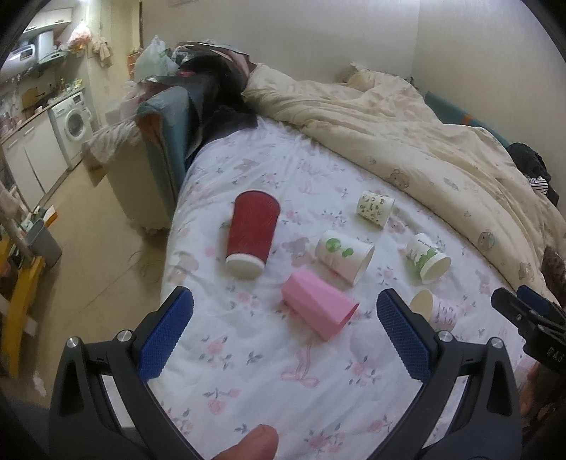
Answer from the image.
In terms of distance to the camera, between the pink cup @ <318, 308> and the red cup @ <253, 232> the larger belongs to the red cup.
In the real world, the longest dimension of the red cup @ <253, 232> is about 6 inches.
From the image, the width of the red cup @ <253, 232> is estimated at 3 inches.
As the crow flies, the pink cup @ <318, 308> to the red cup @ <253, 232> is 6 inches.
